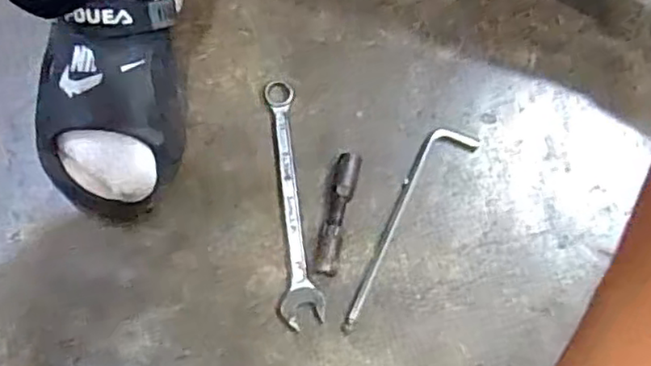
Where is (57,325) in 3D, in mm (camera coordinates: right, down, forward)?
(-208, 111, 502)

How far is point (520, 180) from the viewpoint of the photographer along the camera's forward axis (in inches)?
21.92

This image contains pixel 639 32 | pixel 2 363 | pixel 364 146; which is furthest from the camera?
pixel 639 32

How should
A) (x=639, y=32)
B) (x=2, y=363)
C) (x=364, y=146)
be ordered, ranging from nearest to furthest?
(x=2, y=363) < (x=364, y=146) < (x=639, y=32)

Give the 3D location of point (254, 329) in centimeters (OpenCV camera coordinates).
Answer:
(-5.5, 11.4, 50.3)

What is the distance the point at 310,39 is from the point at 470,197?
0.204 meters

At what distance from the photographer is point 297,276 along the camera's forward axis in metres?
0.512

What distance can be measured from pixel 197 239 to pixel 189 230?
0.011 meters

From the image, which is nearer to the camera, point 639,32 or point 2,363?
point 2,363

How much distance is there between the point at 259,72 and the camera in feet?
1.896

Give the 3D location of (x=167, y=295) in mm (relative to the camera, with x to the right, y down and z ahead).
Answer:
(-125, 89, 510)

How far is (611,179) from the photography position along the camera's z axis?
0.553m

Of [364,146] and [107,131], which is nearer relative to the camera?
[107,131]

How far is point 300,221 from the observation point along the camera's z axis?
52.9cm

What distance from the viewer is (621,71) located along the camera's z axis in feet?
1.961

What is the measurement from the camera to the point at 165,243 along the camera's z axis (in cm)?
52.3

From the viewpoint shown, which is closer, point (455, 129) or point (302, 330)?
point (302, 330)

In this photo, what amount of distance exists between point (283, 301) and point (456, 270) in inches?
5.66

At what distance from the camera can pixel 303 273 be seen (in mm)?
513

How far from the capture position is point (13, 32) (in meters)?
0.582

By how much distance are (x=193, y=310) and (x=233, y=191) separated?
0.102 m

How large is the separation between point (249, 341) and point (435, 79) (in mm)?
283

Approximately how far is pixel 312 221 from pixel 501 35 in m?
0.258
